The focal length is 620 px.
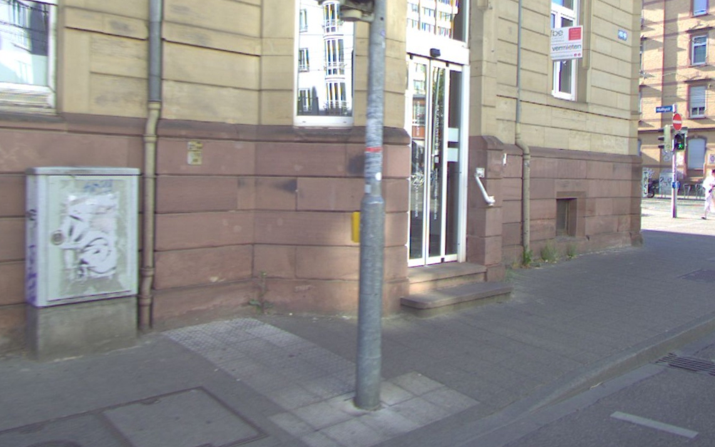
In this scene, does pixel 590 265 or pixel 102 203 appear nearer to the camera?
pixel 102 203

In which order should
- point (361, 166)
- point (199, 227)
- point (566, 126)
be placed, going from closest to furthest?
point (199, 227) < point (361, 166) < point (566, 126)

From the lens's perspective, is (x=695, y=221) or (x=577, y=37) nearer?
(x=577, y=37)

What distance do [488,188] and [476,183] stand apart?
157mm

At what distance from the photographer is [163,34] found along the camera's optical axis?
5187mm

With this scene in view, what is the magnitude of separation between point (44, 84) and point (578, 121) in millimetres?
8604

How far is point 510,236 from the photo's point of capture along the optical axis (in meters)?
9.10

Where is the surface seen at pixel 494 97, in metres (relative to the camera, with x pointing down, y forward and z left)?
(-1.40, 7.20, -1.58)

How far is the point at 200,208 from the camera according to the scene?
553 centimetres

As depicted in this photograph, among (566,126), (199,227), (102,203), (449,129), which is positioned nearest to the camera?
(102,203)

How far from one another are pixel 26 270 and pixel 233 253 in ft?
5.96

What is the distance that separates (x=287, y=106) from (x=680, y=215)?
19698mm

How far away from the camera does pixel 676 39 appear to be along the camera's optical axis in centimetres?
4869

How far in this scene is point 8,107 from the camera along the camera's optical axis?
473cm

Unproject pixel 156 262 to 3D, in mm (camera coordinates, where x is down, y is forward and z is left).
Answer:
(319, 5290, 1727)

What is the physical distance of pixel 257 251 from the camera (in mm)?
5949

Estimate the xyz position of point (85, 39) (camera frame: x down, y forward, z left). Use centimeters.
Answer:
(-144, 483, 221)

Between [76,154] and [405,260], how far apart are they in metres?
3.95

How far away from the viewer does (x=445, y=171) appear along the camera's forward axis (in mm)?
7043

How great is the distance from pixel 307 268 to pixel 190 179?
1.39 meters

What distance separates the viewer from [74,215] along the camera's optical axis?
4.47 m

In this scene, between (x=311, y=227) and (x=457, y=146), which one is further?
(x=457, y=146)

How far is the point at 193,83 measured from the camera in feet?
17.9
